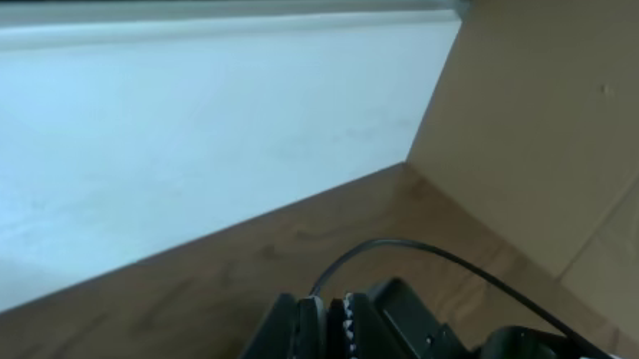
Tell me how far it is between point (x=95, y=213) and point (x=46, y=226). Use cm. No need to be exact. 6 centimeters.
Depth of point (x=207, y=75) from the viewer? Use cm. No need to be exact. 59 centimeters.
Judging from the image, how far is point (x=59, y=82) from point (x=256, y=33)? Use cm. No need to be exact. 24 centimeters.
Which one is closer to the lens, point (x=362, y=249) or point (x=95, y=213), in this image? Point (x=95, y=213).
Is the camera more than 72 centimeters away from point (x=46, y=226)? No.
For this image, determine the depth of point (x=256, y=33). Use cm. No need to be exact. 60 centimeters.
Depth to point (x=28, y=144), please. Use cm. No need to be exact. 49 centimeters.
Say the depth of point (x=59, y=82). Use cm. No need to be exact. 47 centimeters.
